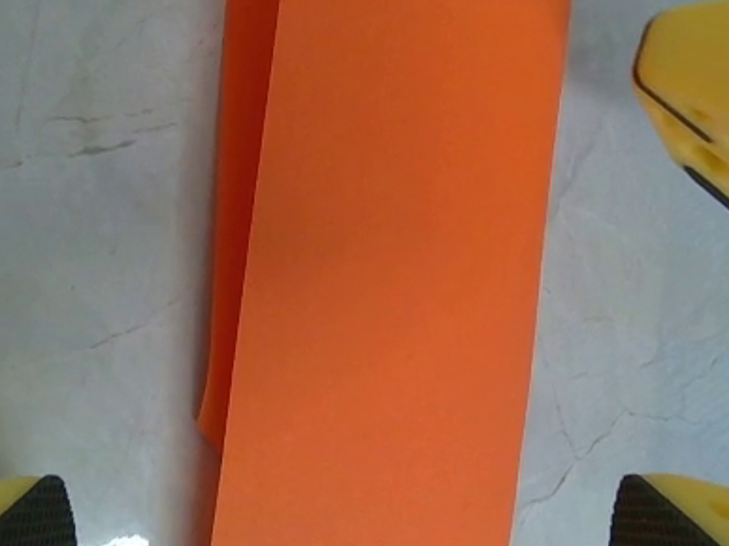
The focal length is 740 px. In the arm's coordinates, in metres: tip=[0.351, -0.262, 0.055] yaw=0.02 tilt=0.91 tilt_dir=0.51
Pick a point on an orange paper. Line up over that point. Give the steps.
Orange paper: at (385, 270)
Where the gripper would land: (170, 447)
Offset right in the picture ≈ 0.044 m
Offset up in the picture ≈ 0.024 m
Picture right, in the arm's axes = (cos(yaw), sin(yaw)) = (cos(0.02), sin(0.02)) = (1.000, 0.020)
Picture up, in the arm's axes = (-sin(yaw), cos(yaw)) = (-0.020, 1.000)
Move = offset right × picture right + offset up × picture up = 0.044 × (1.000, 0.020) + 0.024 × (-0.020, 1.000) = (0.044, 0.025) m
Goal = tip + move = (0.351, -0.262) + (0.044, 0.025) = (0.395, -0.237) m
Length of the move = √(0.044² + 0.025²) = 0.051 m
Lined up before the move (within 0.02 m)? 0.051 ≥ 0.02, so no
